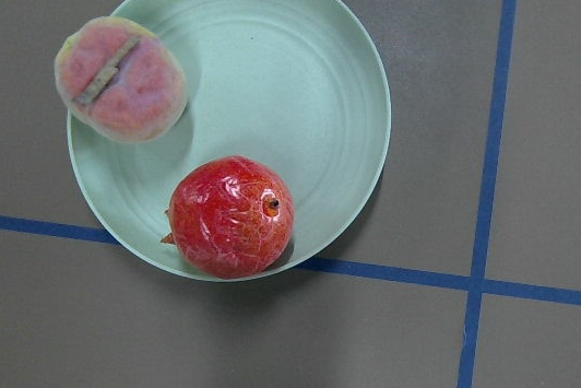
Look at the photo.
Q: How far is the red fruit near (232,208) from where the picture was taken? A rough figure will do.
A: 12 inches
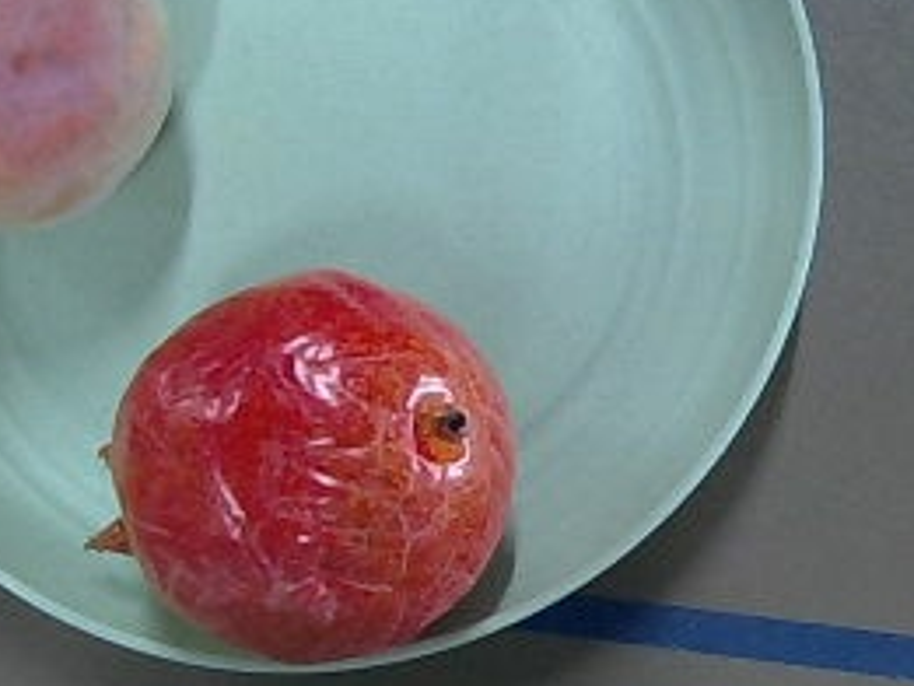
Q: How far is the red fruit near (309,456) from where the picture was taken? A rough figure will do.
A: 12 inches
